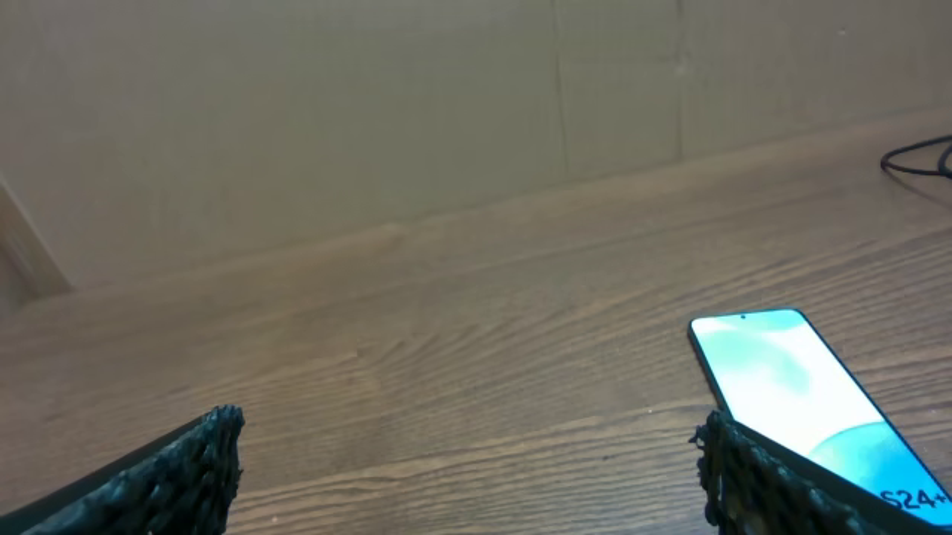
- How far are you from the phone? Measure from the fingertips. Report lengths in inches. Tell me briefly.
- 10 inches away.
